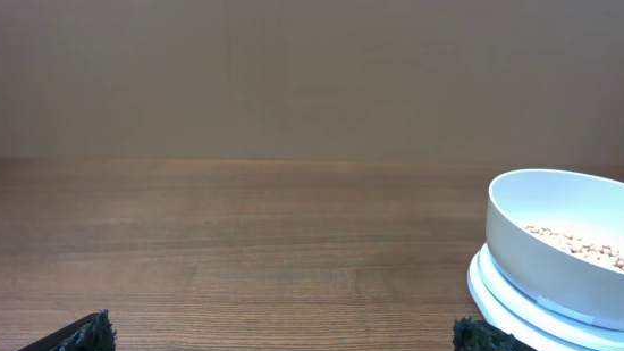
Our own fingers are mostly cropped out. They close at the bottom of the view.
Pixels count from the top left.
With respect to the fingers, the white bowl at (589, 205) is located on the right.
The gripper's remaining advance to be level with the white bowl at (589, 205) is 24.8 cm.
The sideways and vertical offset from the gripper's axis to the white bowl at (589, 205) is 28.7 cm right and 8.3 cm down.
